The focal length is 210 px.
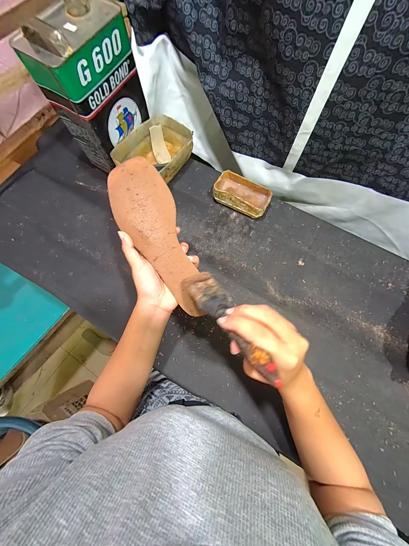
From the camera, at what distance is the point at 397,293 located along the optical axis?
44.6 cm

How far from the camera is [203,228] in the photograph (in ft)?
1.713

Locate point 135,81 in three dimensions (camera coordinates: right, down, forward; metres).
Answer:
(-0.143, -0.398, 0.439)

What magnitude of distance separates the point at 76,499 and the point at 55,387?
1.289 m

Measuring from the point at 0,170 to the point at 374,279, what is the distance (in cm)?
93.3

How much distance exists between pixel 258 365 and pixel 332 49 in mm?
531

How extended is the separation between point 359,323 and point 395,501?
0.282 metres

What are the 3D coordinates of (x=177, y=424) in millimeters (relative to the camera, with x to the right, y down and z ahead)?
(-30, 167, 235)

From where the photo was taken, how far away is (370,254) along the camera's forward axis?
0.470 metres

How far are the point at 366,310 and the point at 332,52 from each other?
49.1 cm

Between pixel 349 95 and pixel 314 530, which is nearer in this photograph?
pixel 314 530

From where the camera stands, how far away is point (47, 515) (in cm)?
15.0

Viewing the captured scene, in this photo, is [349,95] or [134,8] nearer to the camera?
[349,95]

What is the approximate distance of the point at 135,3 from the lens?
46.8cm

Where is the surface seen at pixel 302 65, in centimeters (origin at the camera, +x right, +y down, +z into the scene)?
(18.6, -39.2, 39.9)

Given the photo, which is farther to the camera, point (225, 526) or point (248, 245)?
point (248, 245)

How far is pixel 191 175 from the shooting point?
1.757 feet

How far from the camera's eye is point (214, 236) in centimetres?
51.5

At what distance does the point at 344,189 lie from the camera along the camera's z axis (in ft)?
1.997

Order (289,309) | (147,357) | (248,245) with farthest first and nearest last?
(248,245), (289,309), (147,357)

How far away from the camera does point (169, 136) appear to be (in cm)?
54.6

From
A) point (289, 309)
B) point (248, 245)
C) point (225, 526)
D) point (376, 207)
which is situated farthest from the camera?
point (376, 207)

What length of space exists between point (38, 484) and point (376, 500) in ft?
1.232
